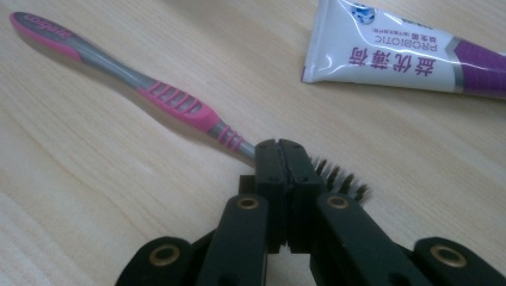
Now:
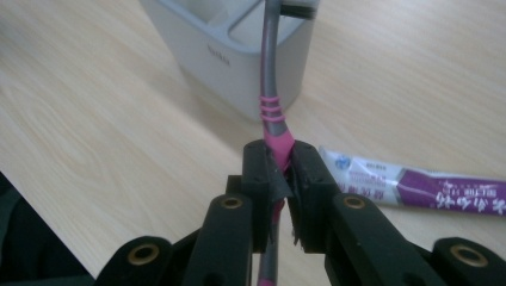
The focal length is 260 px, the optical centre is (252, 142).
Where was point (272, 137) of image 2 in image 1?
moved
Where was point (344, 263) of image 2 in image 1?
on the gripper
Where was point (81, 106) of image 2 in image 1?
out of view
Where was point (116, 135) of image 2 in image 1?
out of view
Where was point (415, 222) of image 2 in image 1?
[469, 128]
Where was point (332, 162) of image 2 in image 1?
[345, 12]
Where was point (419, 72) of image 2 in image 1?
out of view
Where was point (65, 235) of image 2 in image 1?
out of view
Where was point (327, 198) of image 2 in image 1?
on the gripper
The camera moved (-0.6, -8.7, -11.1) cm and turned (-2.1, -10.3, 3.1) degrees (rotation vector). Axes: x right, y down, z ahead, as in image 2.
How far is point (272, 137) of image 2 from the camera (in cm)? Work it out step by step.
Match in image 1: it moved, so can't triangulate
Depth by eye ≈ 9.6 cm
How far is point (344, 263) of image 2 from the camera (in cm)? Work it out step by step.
Match in image 1: it moves with the camera, so can't triangulate
Depth by eye ≈ 6.6 cm
